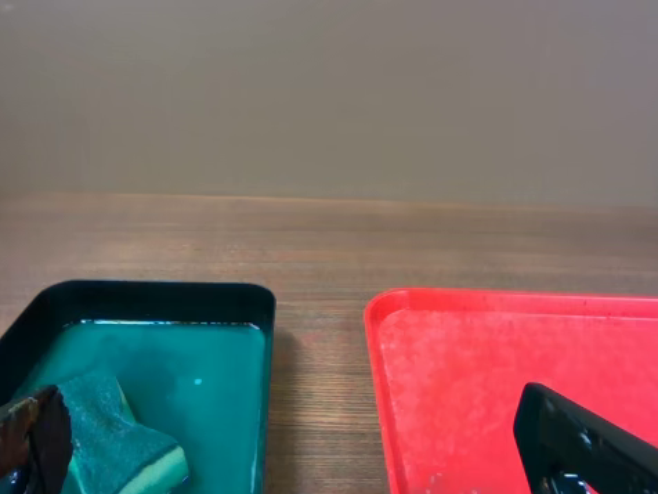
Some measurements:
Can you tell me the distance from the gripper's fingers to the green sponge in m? Roughly 0.17 meters
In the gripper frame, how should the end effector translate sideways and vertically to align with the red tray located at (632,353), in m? Right: 0.27 meters; down: 0.15 meters
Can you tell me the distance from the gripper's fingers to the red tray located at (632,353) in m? Roughly 0.37 meters
